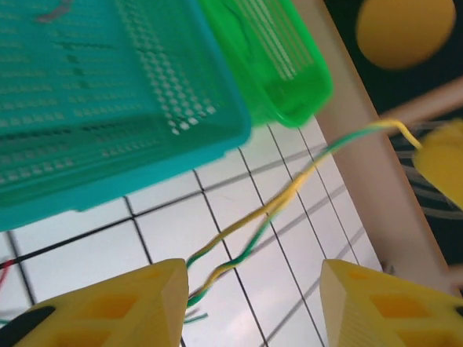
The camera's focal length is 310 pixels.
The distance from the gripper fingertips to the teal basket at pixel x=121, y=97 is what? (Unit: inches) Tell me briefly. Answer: Close to 12.3 in.
